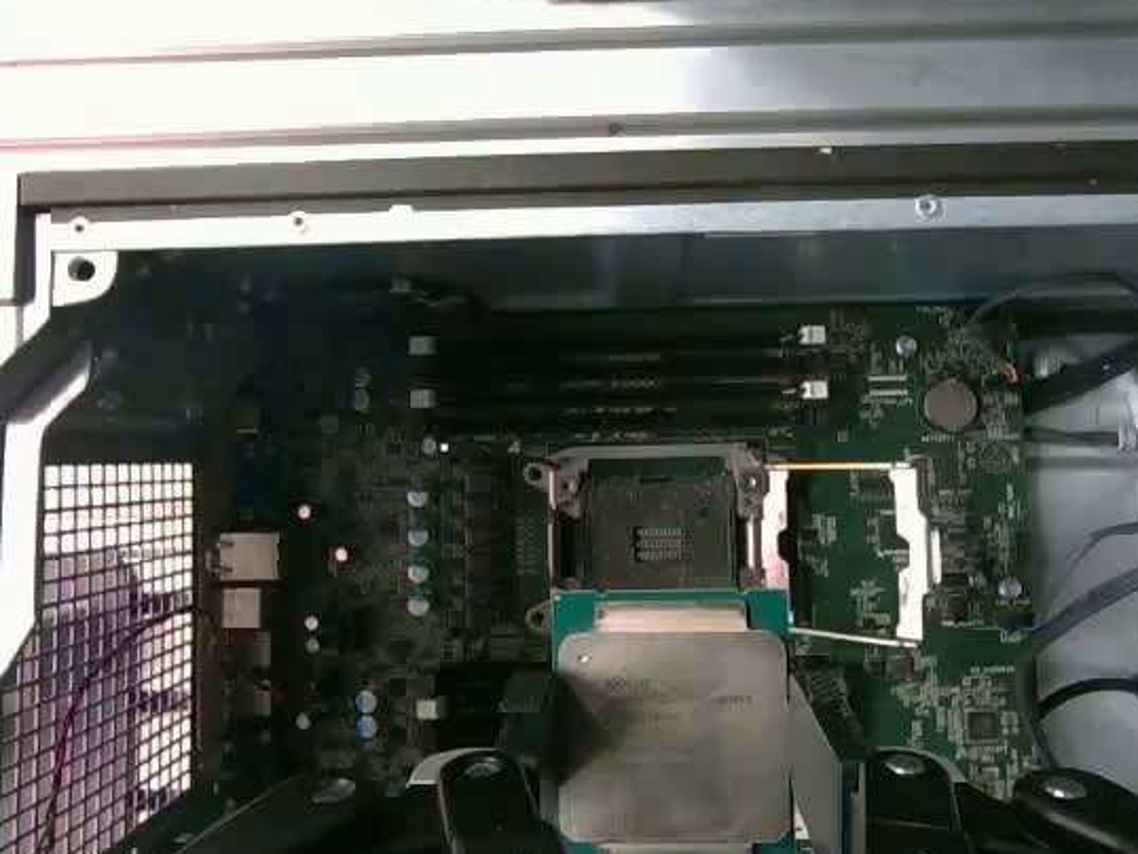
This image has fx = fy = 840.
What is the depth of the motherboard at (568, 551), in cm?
31.9
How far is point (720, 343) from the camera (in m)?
0.33
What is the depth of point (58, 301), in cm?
18.8
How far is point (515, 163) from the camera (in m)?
0.19
